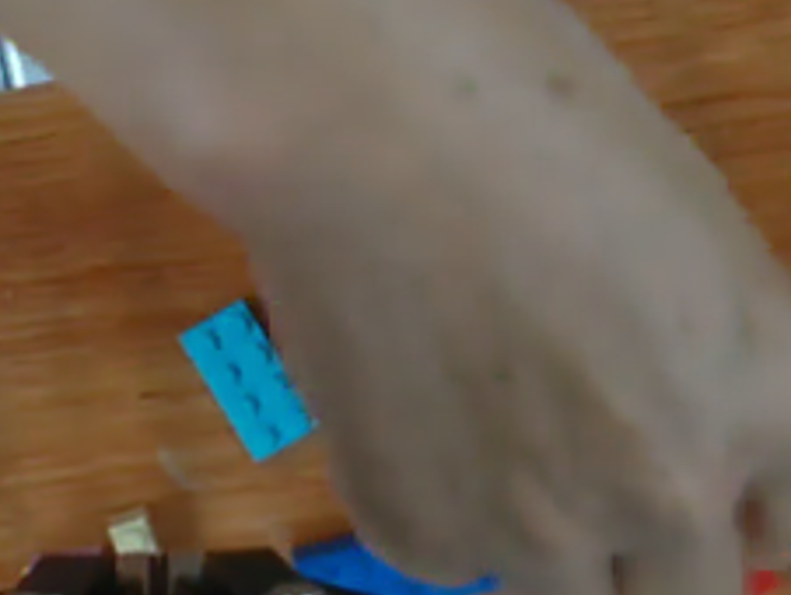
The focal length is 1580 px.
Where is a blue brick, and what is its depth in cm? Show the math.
Pixel: (232, 348)
Opposite edges: (212, 320), (288, 446)
Span in the image = sqrt((288 - 212)^2 + (446 - 320)^2) = 147 px
Actual span: about 3.2 cm
Depth = focal length * actual span / span in the image = 1580 * 3.2 / 147 = 34.4 cm
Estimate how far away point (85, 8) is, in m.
0.218
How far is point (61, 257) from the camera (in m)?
0.338
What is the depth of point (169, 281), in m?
0.339
